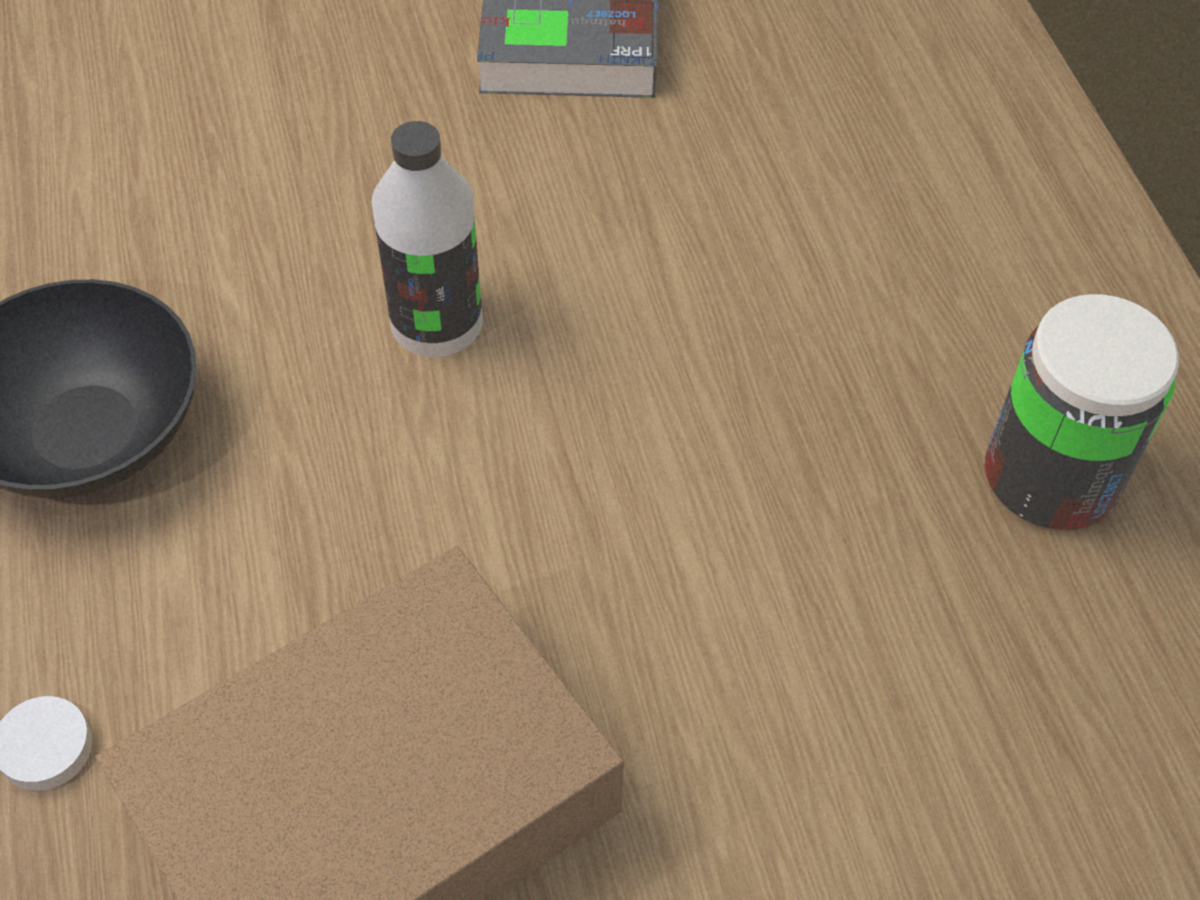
**Question:** Calculate the distance from the jar near <1081, 411> to the bowl near <88, 385>. Reply in plain English.
**Answer:** In the real scene, the jar near <1081, 411> and the bowl near <88, 385> are separated by 64.3 centimetres, point to point.

**Question:** Can you see whether the spot at pixel <23, 304> or the cap near <43, 743> is farther from the camera? Reply in plain English.
**Answer:** Measured from the camera, the farther of the spot at pixel <23, 304> and the cap near <43, 743> is the spot at pixel <23, 304>.

**Question:** Camera distance of the bottle near <427, 246>? Reply in plain English.
**Answer:** The bottle near <427, 246> appears at a camera distance of 100.9 centimetres.

**Question:** What's the length of the vector from the spot at pixel <78, 457> to the bottle near <427, 246>? Reply in plain English.
**Answer:** Taking depth into account, the spot at pixel <78, 457> and the bottle near <427, 246> are 27.0 centimetres apart.

